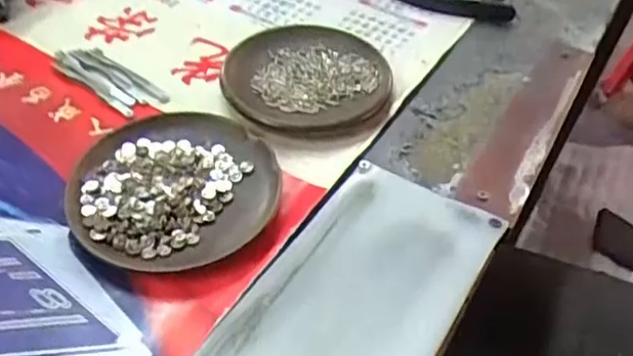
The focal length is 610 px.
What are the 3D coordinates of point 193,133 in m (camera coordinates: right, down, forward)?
(-0.077, -0.028, 0.377)

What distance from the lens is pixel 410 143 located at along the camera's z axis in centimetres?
39.9

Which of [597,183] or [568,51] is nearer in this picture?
[568,51]

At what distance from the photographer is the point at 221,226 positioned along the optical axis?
0.34 meters

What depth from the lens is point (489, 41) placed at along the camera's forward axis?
0.49 m

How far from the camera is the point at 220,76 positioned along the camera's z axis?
16.75 inches

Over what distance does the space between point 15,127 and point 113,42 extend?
10.9cm

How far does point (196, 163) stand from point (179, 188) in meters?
0.02

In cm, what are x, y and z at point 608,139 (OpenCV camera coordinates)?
(70.8, -9.3, 147.1)

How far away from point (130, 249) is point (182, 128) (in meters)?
0.09

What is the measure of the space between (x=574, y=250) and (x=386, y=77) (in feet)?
2.90

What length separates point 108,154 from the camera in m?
0.36

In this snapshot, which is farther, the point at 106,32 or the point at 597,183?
the point at 597,183

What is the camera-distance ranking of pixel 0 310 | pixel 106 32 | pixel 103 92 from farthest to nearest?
pixel 106 32, pixel 103 92, pixel 0 310

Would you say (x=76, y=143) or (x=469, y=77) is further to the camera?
(x=469, y=77)

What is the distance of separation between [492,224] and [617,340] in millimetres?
134

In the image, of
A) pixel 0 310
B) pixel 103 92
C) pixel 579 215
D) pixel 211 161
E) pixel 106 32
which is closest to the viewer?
pixel 0 310

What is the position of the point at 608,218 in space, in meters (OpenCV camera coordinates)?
(0.510, 0.071, 1.059)

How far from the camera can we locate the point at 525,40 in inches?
19.87

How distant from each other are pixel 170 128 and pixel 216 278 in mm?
112

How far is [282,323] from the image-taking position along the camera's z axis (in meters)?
0.29

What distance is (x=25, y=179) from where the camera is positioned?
1.192ft

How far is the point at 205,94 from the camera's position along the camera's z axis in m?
0.42
